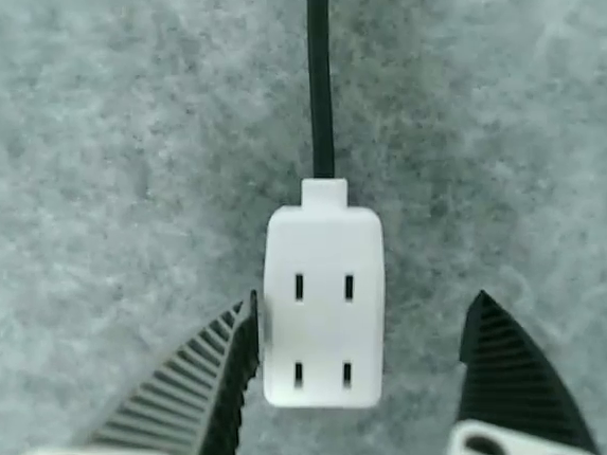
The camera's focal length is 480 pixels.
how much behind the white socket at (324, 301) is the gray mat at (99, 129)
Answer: Roughly 23 mm.
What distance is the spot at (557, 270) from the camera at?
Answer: Roughly 135 mm.
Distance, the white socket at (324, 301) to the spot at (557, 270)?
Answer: Roughly 72 mm.
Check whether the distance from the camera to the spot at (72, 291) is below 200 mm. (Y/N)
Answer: Y.
